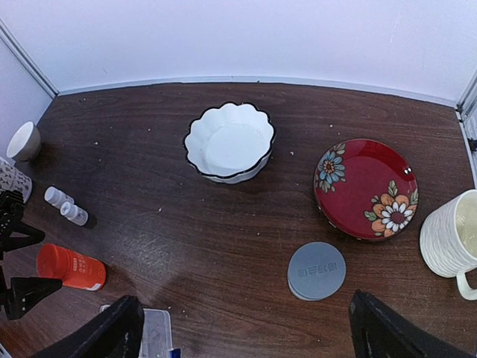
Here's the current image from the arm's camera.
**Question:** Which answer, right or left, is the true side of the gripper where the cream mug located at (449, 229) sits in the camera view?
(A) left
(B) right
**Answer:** B

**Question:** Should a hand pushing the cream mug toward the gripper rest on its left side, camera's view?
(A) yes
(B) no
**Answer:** B

